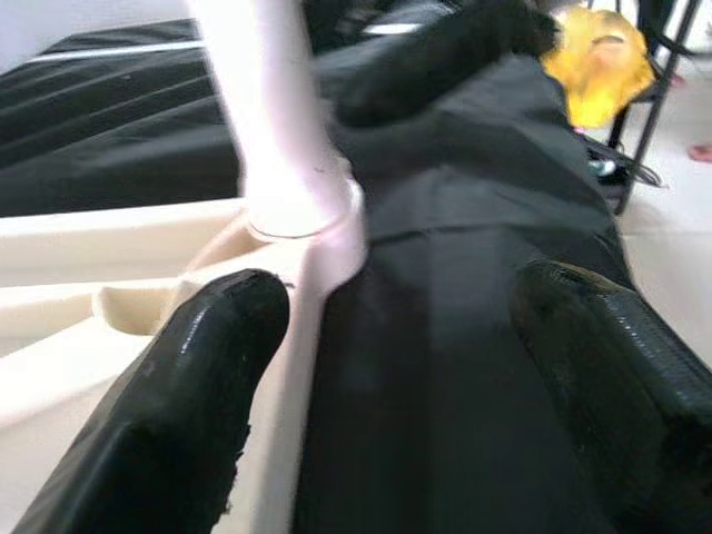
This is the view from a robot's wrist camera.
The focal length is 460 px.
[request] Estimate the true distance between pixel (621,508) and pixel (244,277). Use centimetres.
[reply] 7.4
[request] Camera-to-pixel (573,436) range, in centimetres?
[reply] 7.5
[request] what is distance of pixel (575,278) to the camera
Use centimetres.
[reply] 8.2
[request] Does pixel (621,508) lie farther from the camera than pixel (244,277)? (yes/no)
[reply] no
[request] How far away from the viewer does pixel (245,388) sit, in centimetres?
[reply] 7.6
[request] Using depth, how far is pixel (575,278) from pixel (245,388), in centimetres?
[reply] 6.1
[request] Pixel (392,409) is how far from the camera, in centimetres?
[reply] 16.4
